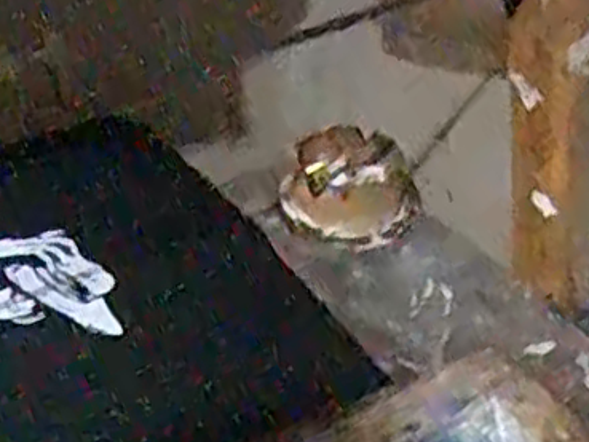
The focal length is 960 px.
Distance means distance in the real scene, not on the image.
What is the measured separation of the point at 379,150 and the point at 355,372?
18.6cm

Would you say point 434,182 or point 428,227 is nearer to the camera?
point 428,227

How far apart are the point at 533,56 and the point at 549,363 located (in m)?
0.191

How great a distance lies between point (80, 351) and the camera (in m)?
0.615

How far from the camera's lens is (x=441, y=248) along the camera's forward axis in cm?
68.7

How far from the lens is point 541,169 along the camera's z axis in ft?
2.042

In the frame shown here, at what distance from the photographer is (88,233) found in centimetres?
71.1

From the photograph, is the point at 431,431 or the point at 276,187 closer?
the point at 431,431

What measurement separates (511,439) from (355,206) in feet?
0.701

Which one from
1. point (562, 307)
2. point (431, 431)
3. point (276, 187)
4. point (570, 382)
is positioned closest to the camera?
point (431, 431)

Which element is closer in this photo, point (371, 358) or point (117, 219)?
point (371, 358)

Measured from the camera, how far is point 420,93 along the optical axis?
0.753 m

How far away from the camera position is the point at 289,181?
718mm

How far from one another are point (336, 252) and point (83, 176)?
0.187m

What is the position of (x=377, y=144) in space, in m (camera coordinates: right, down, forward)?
(0.062, -0.058, 0.726)

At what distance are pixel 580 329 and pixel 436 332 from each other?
0.096m

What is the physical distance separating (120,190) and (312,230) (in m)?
0.142

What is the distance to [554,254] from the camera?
2.112ft

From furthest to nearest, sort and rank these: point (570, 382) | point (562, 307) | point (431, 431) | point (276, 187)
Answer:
point (276, 187)
point (562, 307)
point (570, 382)
point (431, 431)

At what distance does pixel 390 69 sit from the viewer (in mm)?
743

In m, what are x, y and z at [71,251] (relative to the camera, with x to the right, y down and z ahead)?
(-0.159, 0.022, 0.679)

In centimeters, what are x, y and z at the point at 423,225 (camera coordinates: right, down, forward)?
(9.4, 0.3, 70.5)

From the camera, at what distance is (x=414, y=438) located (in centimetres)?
52.1
